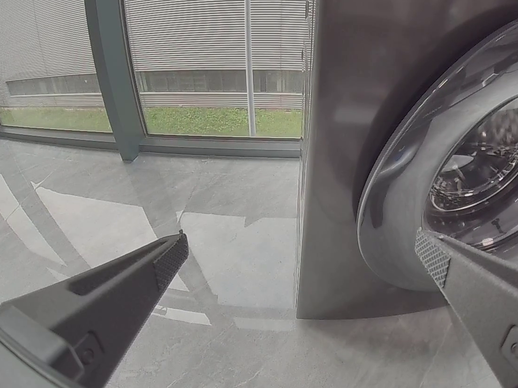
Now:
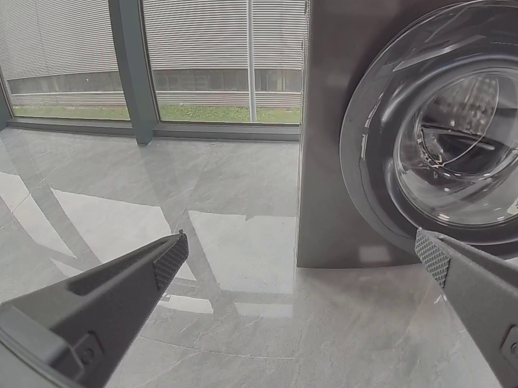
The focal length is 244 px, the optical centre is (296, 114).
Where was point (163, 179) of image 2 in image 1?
[148, 204]
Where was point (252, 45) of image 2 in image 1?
[246, 51]
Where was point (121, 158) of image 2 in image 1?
[105, 176]
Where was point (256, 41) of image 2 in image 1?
[254, 46]
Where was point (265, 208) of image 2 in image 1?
[260, 243]
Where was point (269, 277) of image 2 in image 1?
[265, 328]
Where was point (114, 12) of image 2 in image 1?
[91, 16]
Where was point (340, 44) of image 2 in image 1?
[364, 71]
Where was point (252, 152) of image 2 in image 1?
[246, 171]
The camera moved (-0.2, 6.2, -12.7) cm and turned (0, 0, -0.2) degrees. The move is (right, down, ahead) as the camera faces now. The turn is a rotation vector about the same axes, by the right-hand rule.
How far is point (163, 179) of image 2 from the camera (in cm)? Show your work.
In image 1: (148, 204)
Lens distortion: too large to triangulate
Estimated depth ≈ 91.6 cm
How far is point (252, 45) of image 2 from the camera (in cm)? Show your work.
In image 1: (246, 51)
Lens distortion: small
Without the rotation = (246, 51) rotated by (0, 0, 0.2) degrees = (246, 51)
Shift in x = 246 − 252 = -6 px, too small to triangulate
Estimated depth ≈ 108.4 cm
